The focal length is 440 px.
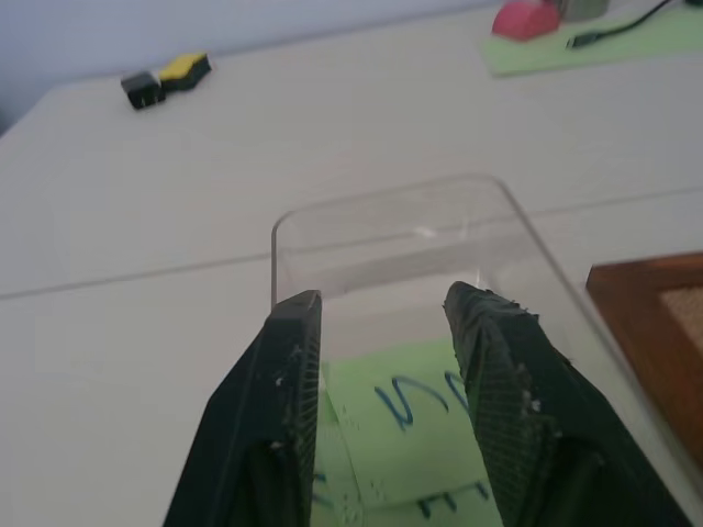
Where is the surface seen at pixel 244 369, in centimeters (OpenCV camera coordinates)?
(-1.7, 1.6, 6.9)

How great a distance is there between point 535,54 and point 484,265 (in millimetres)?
318

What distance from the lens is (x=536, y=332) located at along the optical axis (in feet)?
0.24

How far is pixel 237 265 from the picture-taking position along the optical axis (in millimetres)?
261

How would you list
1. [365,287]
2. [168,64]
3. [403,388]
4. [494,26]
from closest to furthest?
[403,388], [365,287], [494,26], [168,64]

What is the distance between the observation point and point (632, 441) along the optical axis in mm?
61

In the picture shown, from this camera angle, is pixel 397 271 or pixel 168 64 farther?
pixel 168 64

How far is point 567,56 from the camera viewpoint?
0.42m

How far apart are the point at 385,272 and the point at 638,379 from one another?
0.410 feet

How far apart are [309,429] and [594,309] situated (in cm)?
17.1

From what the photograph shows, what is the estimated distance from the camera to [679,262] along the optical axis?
0.20 metres

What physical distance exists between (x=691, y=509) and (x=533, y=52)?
0.43m

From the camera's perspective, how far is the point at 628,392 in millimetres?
165

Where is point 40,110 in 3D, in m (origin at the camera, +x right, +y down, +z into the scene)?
(-0.397, -0.202, 0.543)

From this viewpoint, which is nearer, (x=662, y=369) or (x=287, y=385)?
(x=287, y=385)

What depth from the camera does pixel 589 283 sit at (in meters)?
0.20

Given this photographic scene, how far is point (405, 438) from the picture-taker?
158mm

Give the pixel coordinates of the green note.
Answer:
(423, 429)
